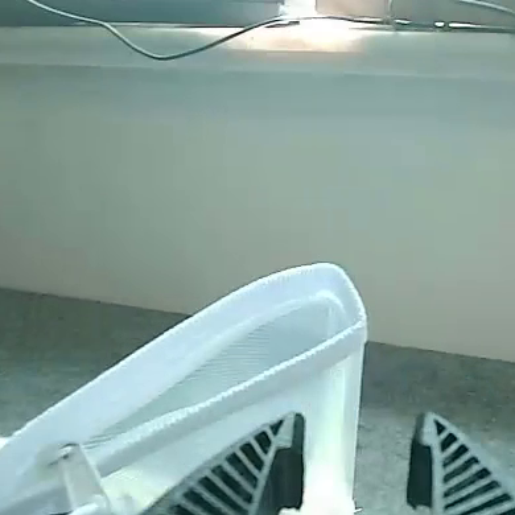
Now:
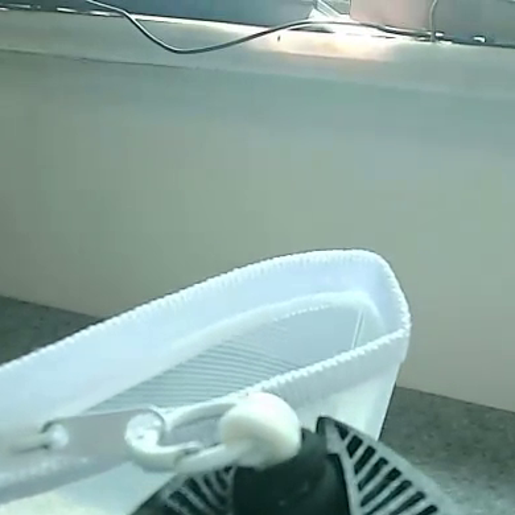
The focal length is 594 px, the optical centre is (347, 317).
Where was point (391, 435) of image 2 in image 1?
[391, 392]
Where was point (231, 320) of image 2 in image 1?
[238, 328]
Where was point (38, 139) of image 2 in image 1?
[38, 148]
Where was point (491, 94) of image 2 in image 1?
[453, 75]
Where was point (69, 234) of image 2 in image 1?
[77, 234]
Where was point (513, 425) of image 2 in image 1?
[502, 373]
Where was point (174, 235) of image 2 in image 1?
[175, 227]
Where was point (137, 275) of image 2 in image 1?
[145, 266]
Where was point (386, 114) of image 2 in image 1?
[359, 98]
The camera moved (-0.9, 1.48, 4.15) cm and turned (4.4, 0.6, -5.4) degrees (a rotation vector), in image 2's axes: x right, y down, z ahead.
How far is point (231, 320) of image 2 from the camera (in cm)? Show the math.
Same point in image 1: (238, 328)
Lens distortion: small
Corrected for the turn = (238, 328) rotated by (-4.4, -0.6, 5.4) degrees = (228, 363)
Disparity in y = 363 - 320 = 43 px
Pixels from centre = 363 - 317 = 46 px
Depth = (focal length * move down - pixels from centre * move ahead) / disparity = (594 * 1.48 - 46 * 4.15) / 43 = (879.12 - 190.9) / 43 = 688.22 / 43 = 16.0 cm
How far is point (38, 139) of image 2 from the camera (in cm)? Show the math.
Same point in image 1: (38, 148)
Lens distortion: small
Corrected for the turn = (38, 148) rotated by (-4.4, -0.6, 5.4) degrees = (51, 168)
Disparity in y = 168 - 139 = 29 px
Pixels from centre = 168 - 317 = -149 px
Depth = (focal length * move down - pixels from centre * move ahead) / disparity = (594 * 1.48 - (-149) * 4.15) / 29 = (879.12 - (-618.35)) / 29 = 1497.47 / 29 = 51.6 cm
